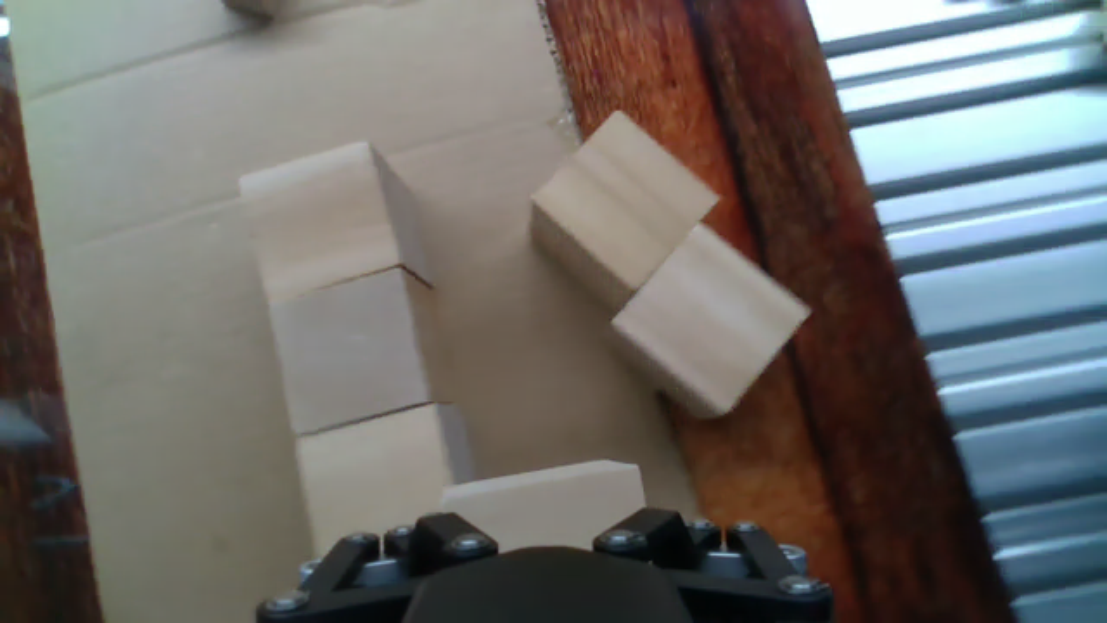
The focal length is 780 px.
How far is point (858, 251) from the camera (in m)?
0.392
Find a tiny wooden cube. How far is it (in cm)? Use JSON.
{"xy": [620, 205], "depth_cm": 33.7}
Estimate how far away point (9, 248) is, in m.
0.422
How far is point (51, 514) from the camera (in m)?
0.397
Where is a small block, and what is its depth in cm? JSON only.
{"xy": [704, 326], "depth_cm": 32.9}
